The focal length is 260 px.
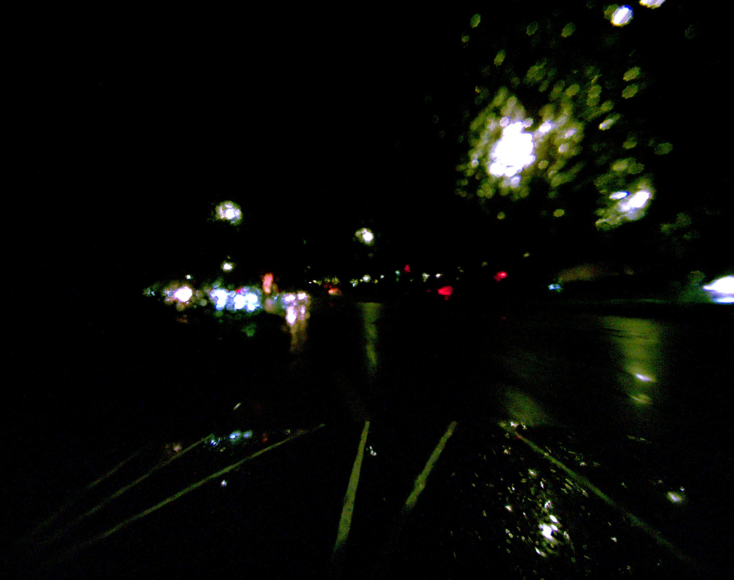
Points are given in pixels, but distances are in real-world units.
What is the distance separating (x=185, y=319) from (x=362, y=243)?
33344 millimetres

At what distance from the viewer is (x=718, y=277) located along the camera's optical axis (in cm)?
4124

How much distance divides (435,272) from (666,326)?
15.9 metres

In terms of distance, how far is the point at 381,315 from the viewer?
14.0 metres

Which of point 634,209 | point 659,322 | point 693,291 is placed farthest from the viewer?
point 634,209

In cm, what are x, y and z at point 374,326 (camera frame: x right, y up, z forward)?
(25, -143, 1096)

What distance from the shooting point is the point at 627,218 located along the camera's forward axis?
56657mm

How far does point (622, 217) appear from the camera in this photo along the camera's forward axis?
191 feet

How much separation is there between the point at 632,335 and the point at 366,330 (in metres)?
8.04

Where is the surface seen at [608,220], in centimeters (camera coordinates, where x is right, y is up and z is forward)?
(5939, 1794, 6364)

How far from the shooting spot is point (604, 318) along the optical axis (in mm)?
10399

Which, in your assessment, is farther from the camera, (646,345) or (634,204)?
(634,204)

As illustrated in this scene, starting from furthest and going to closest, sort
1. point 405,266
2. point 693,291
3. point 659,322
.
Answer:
point 693,291 > point 405,266 > point 659,322

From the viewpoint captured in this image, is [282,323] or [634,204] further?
[634,204]

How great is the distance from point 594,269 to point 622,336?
85.1 m

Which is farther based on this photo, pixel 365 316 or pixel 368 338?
pixel 365 316

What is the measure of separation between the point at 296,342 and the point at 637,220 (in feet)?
271

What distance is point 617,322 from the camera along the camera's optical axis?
939 centimetres

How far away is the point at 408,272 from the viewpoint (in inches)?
848

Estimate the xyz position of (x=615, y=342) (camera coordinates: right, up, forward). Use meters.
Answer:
(6.52, -1.30, 6.81)

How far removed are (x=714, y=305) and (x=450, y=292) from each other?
15600 mm

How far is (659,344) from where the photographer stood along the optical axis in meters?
6.40

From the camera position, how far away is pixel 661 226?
2292 inches
